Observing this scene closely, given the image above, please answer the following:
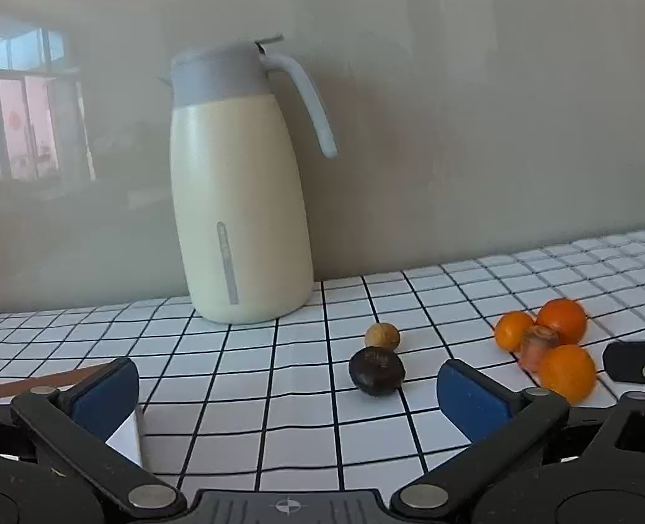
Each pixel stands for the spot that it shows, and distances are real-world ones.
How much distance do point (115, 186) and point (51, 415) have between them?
504 mm

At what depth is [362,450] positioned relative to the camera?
0.864 feet

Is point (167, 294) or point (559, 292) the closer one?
point (559, 292)

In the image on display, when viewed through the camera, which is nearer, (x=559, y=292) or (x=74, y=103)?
(x=559, y=292)

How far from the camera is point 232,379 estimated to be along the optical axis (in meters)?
0.358

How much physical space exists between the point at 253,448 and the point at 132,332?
0.246m

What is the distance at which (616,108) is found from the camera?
0.523m

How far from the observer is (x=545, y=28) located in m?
0.491

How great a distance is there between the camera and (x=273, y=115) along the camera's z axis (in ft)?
1.406

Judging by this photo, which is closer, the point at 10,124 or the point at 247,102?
the point at 247,102

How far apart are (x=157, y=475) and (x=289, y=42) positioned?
1.495 feet

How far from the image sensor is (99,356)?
41.2cm

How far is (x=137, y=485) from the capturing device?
0.063 meters

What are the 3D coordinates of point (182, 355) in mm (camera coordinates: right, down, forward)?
(-126, 86, 403)

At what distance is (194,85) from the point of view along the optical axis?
40.1 centimetres

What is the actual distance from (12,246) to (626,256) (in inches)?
31.76

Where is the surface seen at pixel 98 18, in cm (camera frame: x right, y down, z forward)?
(-27.1, -30.1, 46.6)
